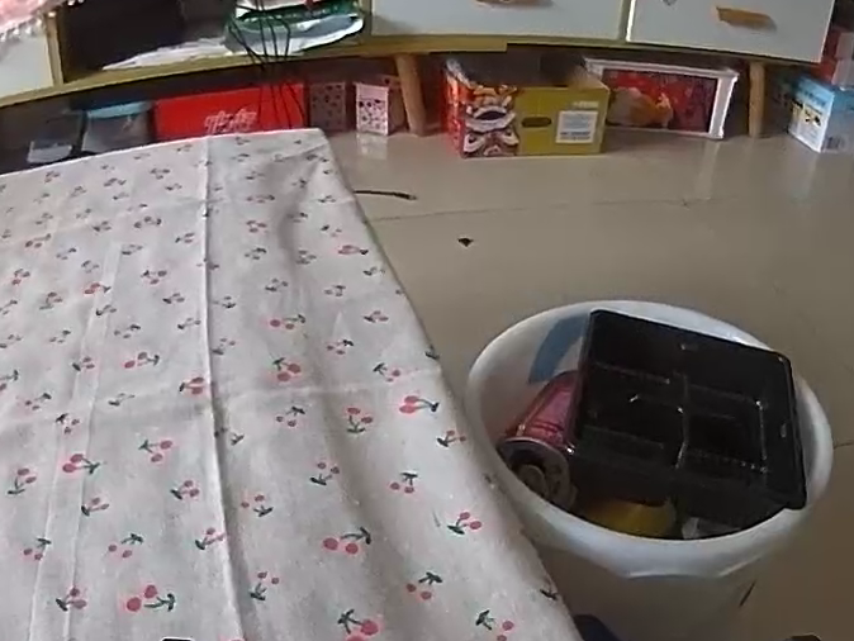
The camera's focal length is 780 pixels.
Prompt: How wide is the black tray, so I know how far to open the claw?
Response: That'd be about 115 millimetres.

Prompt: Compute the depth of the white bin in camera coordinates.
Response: It's 347 millimetres away.

